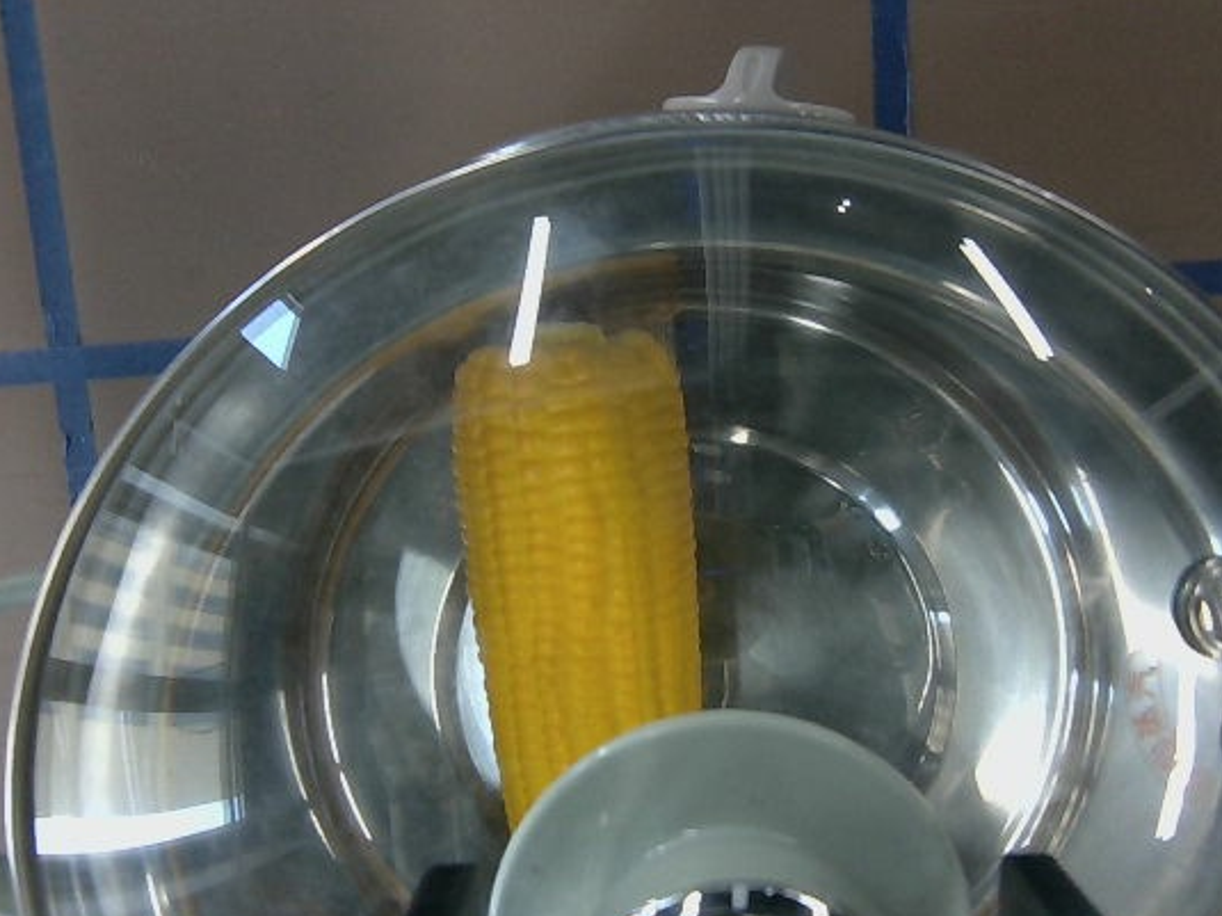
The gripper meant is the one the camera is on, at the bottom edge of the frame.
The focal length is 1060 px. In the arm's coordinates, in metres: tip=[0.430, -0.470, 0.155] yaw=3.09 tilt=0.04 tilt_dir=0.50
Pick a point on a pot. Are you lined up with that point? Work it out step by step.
Pot: pixel (1028, 535)
Spot straight below the gripper: (736, 896)
Gap right in the picture ≈ 0.071 m
Gap up in the picture ≈ 0.042 m
Picture right, in the arm's axes = (cos(yaw), sin(yaw)) = (cos(3.09), sin(3.09)) = (-0.999, 0.052)
Picture up, in the arm's axes = (-sin(yaw), cos(yaw)) = (-0.052, -0.999)
Move = gap right × picture right + gap up × picture up = 0.071 × (-0.999, 0.052) + 0.042 × (-0.052, -0.999) = (-0.073, -0.038) m
Target = tip + move = (0.430, -0.470) + (-0.073, -0.038) = (0.357, -0.508) m
Length of the move = √((-0.073)² + (-0.038)²) = 0.082 m
Lined up (within 0.02 m)? 0.082 ≥ 0.02, so no
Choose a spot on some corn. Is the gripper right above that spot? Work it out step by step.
Corn: pixel (572, 473)
Spot straight below the gripper: (736, 896)
Gap right in the picture ≈ -0.029 m
Gap up in the picture ≈ 0.060 m
Picture right, in the arm's axes = (cos(yaw), sin(yaw)) = (cos(3.09), sin(3.09)) = (-0.999, 0.052)
Picture up, in the arm's axes = (-sin(yaw), cos(yaw)) = (-0.052, -0.999)
Move = gap right × picture right + gap up × picture up = -0.029 × (-0.999, 0.052) + 0.060 × (-0.052, -0.999) = (0.026, -0.061) m
Target = tip + move = (0.430, -0.470) + (0.026, -0.061) = (0.456, -0.531) m
Length of the move = √(0.026² + (-0.061)²) = 0.066 m
Lined up (within 0.02 m)? 0.066 ≥ 0.02, so no
